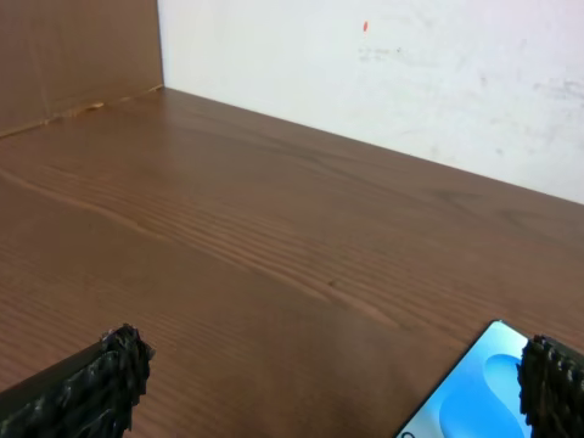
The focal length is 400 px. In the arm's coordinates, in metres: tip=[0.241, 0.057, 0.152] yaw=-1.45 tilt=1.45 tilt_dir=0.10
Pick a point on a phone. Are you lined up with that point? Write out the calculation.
Phone: pixel (469, 409)
Going straight down, the gripper lands: below the image
Offset right in the image ≈ 0.116 m
Offset up in the image ≈ 0.089 m
Image right, in the arm's axes = (cos(yaw), sin(yaw)) = (cos(-1.45), sin(-1.45)) = (0.121, -0.993)
Image up, in the arm's axes = (-sin(yaw), cos(yaw)) = (0.993, 0.121)
Move = offset right * image right + offset up * image up = 0.116 * (0.121, -0.993) + 0.089 * (0.993, 0.121) = (0.102, -0.104) m
Target = tip + move = (0.241, 0.057) + (0.102, -0.104) = (0.343, -0.047) m
Distance to move = sqrt(0.102^2 + (-0.104)^2) = 0.146 m
Lined up (within 0.02 m)? 0.146 >= 0.02, so no
